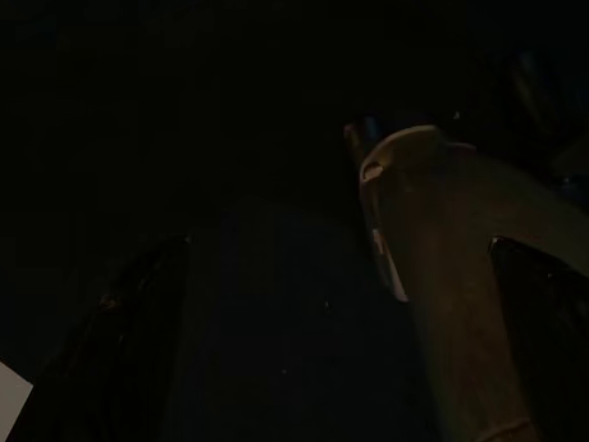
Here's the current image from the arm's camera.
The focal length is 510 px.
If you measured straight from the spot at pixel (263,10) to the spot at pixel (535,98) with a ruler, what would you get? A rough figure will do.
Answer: 32 centimetres
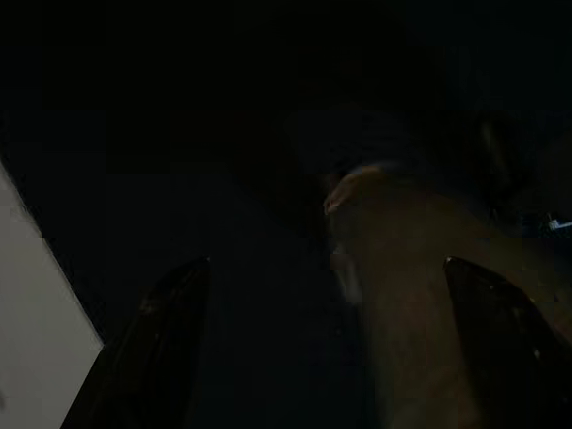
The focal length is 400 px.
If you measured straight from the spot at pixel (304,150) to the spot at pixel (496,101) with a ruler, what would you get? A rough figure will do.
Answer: 29 centimetres
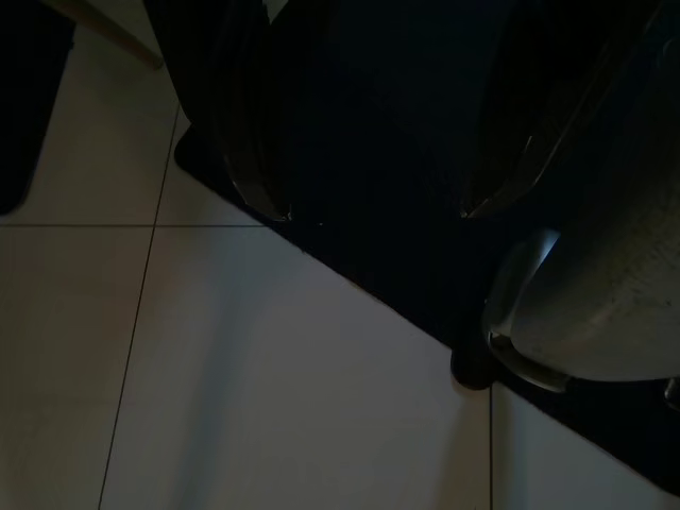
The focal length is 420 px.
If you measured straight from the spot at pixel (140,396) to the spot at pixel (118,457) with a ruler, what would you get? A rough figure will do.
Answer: 10 centimetres
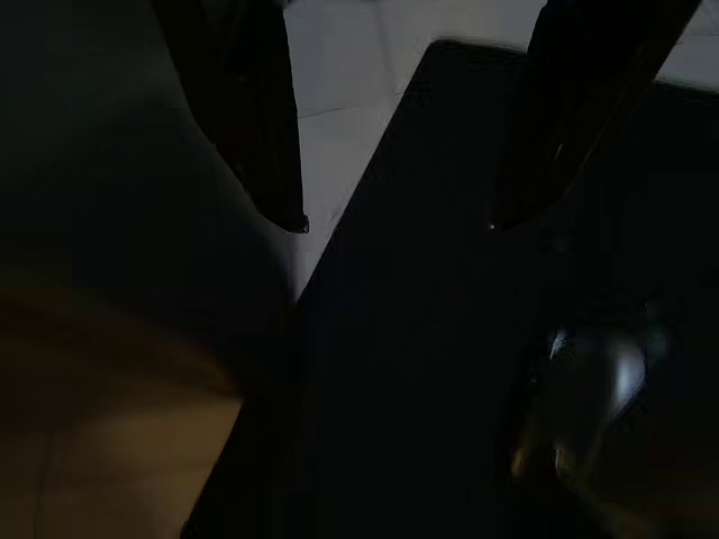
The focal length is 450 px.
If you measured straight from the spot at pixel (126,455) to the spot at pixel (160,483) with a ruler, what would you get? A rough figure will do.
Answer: 8 centimetres
